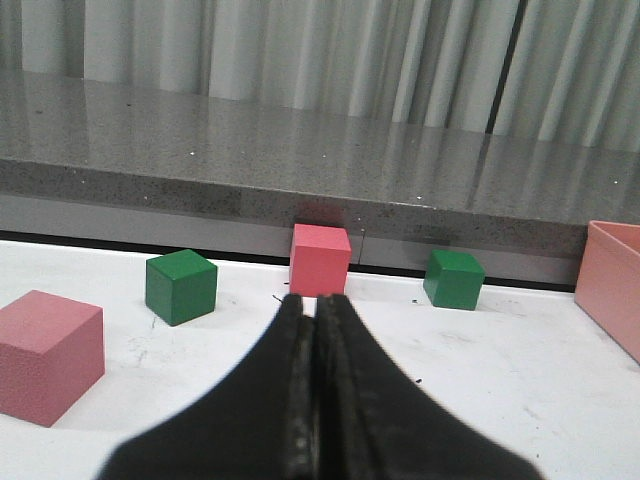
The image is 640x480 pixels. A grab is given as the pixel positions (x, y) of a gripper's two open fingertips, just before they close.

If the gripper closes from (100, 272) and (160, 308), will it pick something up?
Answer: No

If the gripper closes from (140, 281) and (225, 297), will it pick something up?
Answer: Yes

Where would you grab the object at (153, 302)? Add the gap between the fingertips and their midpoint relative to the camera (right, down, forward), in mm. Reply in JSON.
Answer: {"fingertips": [[135, 291], [223, 291]], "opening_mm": 80, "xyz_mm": [-133, 70, 468]}

